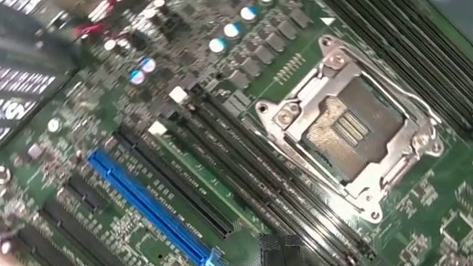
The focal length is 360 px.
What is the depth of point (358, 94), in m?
0.22
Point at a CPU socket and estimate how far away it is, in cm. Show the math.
Location: (353, 127)
Endpoints: (301, 80), (404, 173)
Apparent size = √((404 - 301)² + (173 - 80)²) = 139 px
True size ≈ 8.4 cm
Depth = focal length × true size / apparent size = 360 × 8.4 / 139 = 21.8 cm
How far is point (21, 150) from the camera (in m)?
0.21
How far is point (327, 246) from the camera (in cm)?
21.8
